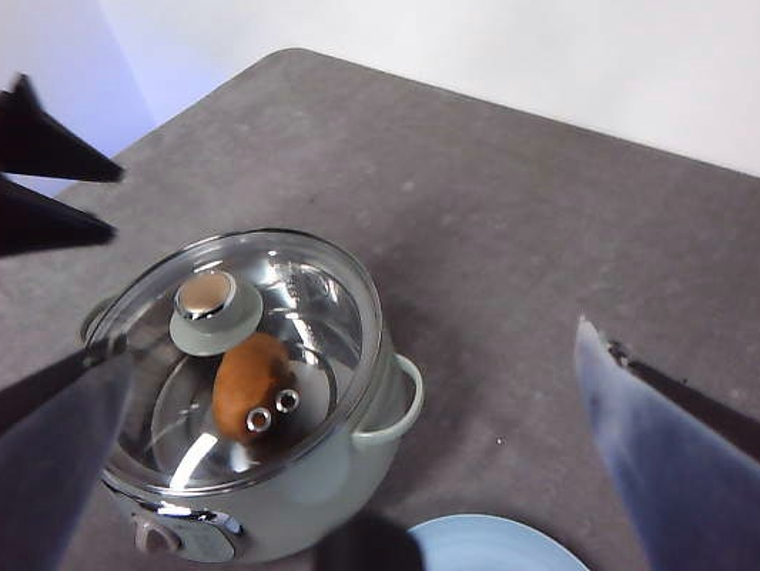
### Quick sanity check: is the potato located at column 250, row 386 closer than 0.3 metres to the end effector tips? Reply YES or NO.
NO.

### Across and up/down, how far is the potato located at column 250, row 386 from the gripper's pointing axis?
Left 0.084 metres, down 0.224 metres.

